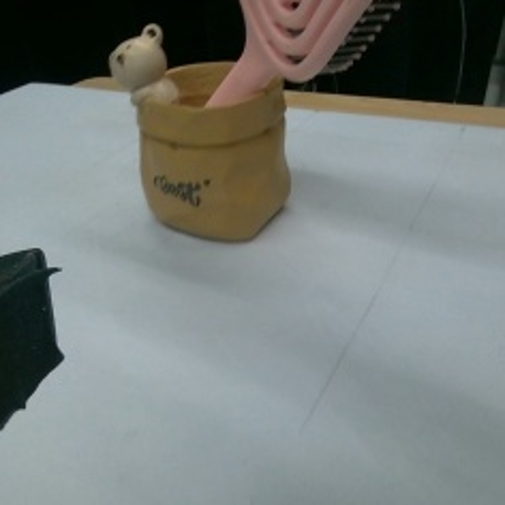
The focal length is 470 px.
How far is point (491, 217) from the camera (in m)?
0.249
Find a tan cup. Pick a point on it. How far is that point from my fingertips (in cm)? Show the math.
Where the fingertips would meet: at (277, 279), depth ≈ 11.2 cm
Tan cup: at (215, 170), depth ≈ 22.8 cm
Ahead = object depth - fingertip depth = 22.8 - 11.2 = 11.6 cm
Right of the fingertips ≈ -2.1 cm
Down from the fingertips ≈ -4.7 cm
Total distance = √(ahead² + right² + down²) = √(11.6² + (-2.1)² + (-4.7)²) = 12.7 cm
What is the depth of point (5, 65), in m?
1.244
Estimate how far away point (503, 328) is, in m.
0.186
